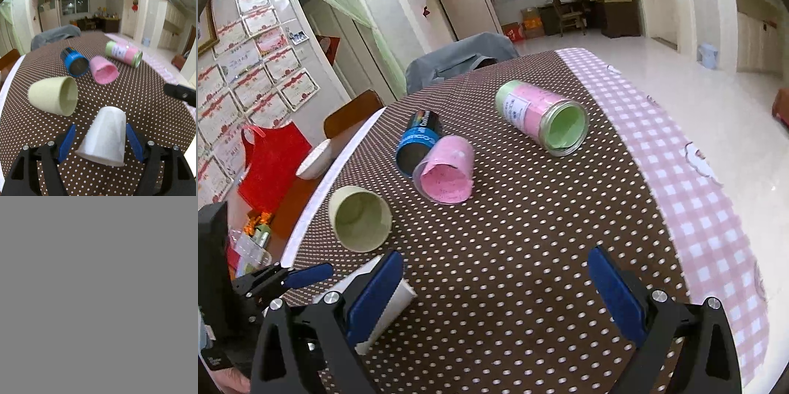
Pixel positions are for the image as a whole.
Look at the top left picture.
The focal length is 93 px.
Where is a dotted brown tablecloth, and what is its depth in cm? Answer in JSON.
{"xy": [137, 93], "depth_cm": 23.6}
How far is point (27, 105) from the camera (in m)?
0.206
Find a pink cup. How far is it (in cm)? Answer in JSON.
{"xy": [103, 71], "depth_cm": 24.4}
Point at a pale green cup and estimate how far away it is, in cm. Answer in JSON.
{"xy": [54, 96], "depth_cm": 13.7}
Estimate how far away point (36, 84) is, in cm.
15.9
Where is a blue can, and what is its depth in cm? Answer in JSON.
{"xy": [75, 63], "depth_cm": 23.7}
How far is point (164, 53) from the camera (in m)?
2.333
